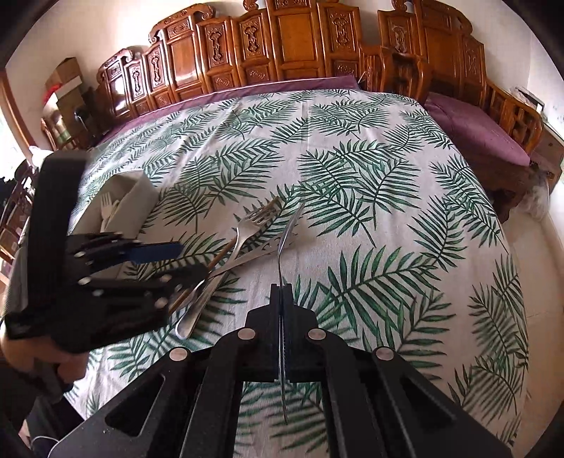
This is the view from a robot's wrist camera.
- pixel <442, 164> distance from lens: 267 millimeters
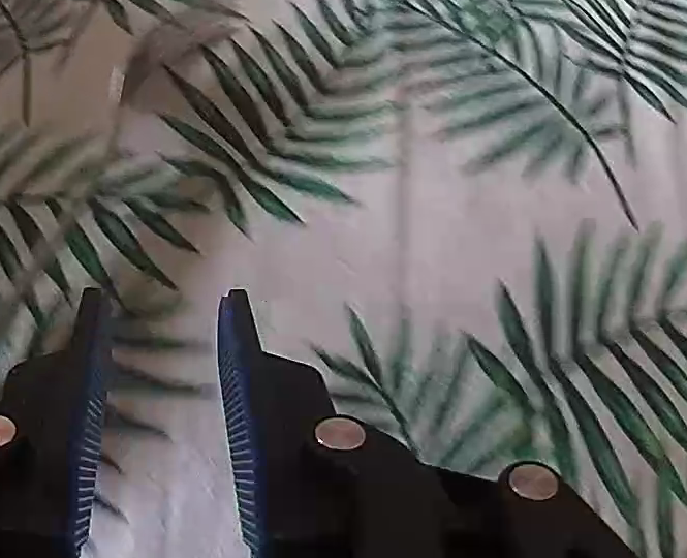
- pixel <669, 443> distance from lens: 165 millimeters
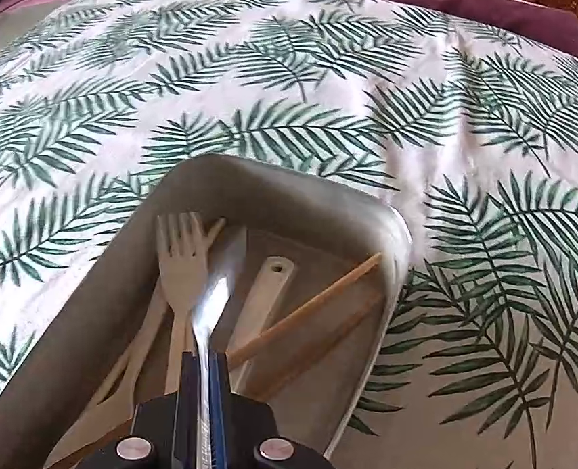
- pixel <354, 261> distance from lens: 220 millimeters
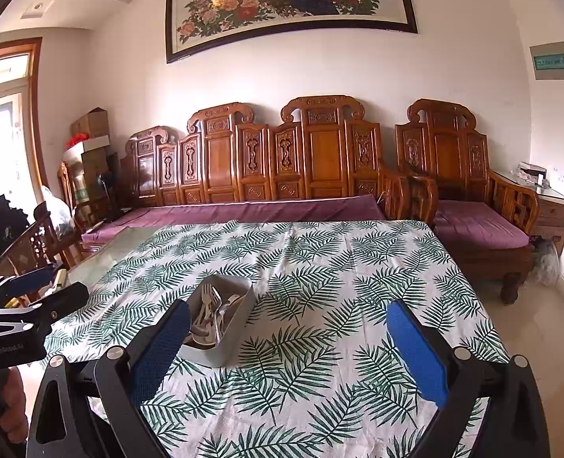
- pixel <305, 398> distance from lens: 299 millimeters
